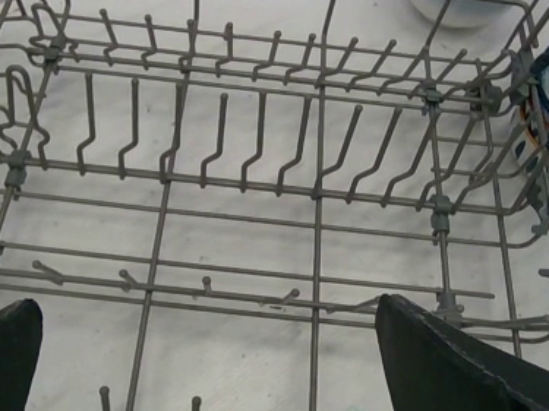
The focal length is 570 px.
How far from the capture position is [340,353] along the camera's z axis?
1.243 ft

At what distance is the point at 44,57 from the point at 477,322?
15.19 inches

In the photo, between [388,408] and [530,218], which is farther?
[530,218]

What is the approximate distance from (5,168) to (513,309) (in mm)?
377

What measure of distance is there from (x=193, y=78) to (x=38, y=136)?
0.451ft

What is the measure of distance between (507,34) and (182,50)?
0.304m

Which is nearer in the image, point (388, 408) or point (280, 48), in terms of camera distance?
point (388, 408)

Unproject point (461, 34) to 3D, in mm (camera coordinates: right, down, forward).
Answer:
(175, -160, 544)

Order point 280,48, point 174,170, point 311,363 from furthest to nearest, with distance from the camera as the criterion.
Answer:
point 280,48
point 174,170
point 311,363

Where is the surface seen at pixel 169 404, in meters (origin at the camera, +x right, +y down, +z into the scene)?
(-0.066, 0.124, 0.351)

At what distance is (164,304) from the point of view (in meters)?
0.377

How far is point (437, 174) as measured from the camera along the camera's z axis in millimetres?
444

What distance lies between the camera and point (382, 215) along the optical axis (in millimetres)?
437

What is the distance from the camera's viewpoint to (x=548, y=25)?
0.555 m

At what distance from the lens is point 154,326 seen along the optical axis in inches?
14.78

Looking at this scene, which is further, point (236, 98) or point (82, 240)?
point (236, 98)

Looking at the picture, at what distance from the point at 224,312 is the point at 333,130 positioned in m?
0.179

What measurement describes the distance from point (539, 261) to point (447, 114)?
14.2 cm

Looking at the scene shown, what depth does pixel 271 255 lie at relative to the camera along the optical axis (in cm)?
41.1

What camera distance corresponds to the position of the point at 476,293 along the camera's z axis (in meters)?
0.402

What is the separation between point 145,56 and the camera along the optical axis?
469mm

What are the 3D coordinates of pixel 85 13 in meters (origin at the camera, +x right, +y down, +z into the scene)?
(-0.173, -0.176, 0.514)

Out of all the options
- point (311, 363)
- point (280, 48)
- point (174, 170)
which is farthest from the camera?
point (280, 48)
